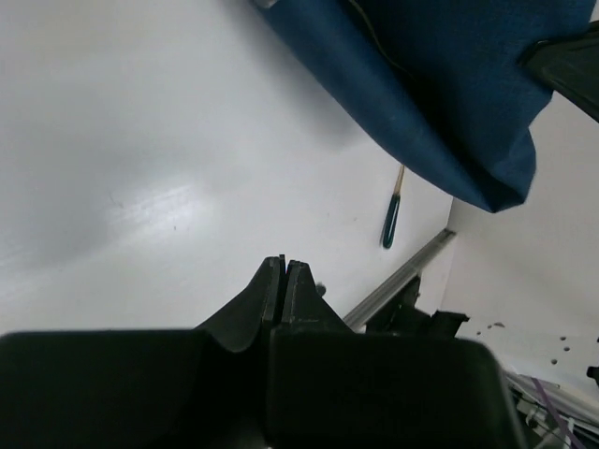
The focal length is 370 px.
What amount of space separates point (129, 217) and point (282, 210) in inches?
5.89

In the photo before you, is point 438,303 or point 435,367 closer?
point 435,367

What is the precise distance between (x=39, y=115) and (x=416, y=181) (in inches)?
19.92

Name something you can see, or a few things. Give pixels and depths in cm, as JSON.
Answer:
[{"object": "spoon", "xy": [390, 221], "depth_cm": 54.5}]

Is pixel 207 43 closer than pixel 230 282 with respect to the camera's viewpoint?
Yes

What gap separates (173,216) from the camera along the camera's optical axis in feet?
0.88

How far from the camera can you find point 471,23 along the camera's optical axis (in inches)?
7.43

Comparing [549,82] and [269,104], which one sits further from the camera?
[269,104]

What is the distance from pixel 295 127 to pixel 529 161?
0.611 ft

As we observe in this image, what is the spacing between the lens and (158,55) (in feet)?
0.72

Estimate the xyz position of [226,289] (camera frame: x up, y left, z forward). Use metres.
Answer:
(-0.056, 0.066, 0.337)

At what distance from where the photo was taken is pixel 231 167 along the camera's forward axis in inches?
11.52

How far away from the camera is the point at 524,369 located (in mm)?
483

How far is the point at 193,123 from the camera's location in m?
0.25

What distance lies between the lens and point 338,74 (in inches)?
7.89

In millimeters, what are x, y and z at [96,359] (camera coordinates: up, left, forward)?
(-12, 18, 33)

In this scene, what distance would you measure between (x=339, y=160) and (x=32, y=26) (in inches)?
11.23

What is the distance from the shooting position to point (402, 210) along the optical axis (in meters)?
0.58
